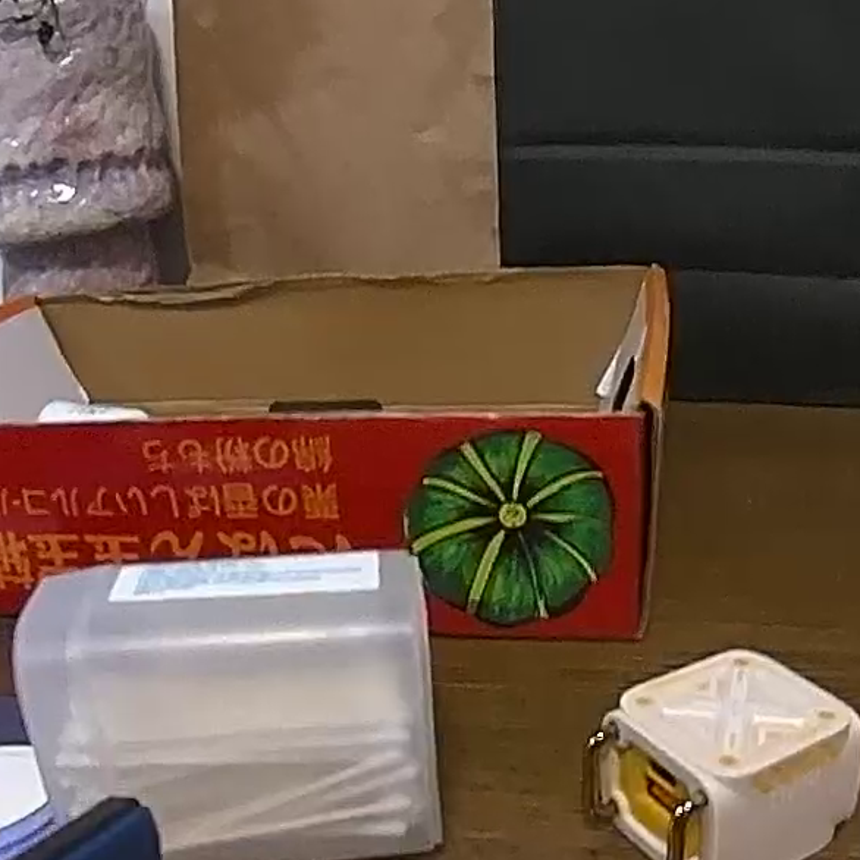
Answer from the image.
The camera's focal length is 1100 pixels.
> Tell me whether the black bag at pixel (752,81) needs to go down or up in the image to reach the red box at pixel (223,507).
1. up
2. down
2
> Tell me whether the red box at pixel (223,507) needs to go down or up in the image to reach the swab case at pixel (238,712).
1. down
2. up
1
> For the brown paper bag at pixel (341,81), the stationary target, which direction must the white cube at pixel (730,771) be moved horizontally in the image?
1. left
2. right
1
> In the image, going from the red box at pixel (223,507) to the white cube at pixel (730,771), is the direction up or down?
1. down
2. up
1
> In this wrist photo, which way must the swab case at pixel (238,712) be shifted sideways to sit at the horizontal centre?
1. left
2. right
2
